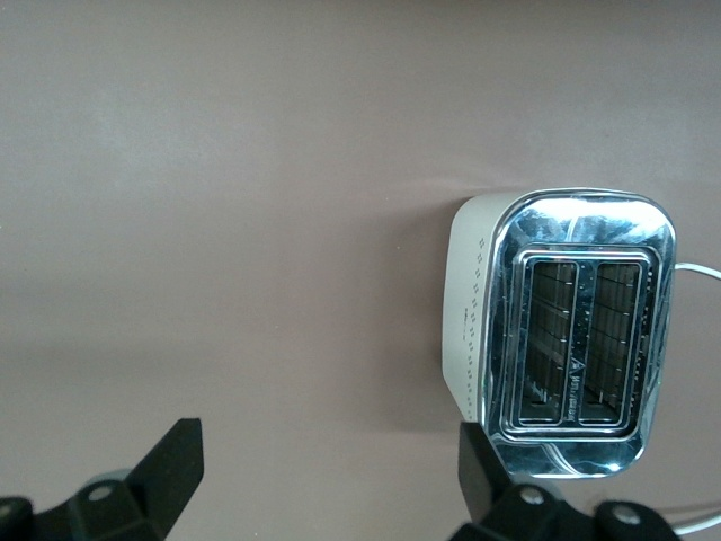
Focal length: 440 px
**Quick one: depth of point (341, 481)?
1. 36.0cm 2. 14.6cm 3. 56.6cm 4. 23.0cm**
3. 56.6cm

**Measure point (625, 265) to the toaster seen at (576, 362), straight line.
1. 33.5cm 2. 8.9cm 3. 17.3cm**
2. 8.9cm

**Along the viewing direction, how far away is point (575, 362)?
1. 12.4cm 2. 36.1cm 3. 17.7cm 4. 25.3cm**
2. 36.1cm

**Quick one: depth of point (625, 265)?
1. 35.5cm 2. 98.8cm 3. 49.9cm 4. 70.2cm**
1. 35.5cm

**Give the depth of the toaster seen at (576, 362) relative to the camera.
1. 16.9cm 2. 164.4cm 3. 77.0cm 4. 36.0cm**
4. 36.0cm

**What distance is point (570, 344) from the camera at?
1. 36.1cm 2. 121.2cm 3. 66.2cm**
1. 36.1cm

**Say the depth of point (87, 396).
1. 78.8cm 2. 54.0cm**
2. 54.0cm

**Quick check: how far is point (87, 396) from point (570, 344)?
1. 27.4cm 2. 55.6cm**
2. 55.6cm

